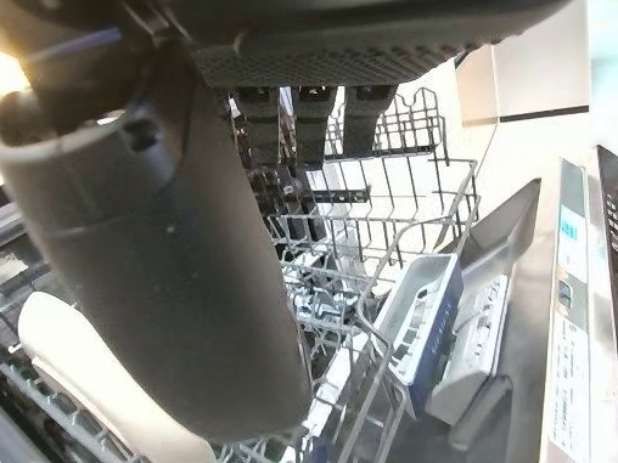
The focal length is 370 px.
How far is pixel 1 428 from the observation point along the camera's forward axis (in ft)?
0.929

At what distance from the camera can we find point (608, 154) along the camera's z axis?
0.459 meters

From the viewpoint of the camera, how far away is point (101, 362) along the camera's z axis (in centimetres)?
22.8

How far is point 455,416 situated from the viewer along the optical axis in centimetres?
29.7

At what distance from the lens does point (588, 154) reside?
450 millimetres

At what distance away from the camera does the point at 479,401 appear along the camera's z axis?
0.283 m

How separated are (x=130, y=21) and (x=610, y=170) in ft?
1.718

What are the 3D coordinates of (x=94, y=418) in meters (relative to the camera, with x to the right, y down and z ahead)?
(-0.134, 0.117, 0.223)

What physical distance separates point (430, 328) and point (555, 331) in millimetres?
104

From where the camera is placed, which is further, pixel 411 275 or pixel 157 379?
pixel 411 275

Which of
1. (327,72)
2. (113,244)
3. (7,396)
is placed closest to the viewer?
(113,244)

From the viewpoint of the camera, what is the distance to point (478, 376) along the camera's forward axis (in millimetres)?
282

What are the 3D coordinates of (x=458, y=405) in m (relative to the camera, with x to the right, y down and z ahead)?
(0.111, 0.132, 0.297)

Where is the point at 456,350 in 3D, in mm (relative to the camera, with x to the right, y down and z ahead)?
(123, 100, 329)

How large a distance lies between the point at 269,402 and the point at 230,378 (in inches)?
0.51

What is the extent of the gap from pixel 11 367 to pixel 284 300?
311 mm

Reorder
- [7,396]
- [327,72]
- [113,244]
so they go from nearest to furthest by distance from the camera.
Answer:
[113,244] < [327,72] < [7,396]

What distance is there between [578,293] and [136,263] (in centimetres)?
31.6

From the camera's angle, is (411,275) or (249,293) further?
(411,275)

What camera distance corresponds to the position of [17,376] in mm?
258

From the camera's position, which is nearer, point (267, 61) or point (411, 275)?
point (267, 61)

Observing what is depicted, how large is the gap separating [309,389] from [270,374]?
0.065 feet

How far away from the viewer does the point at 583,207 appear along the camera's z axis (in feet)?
1.211
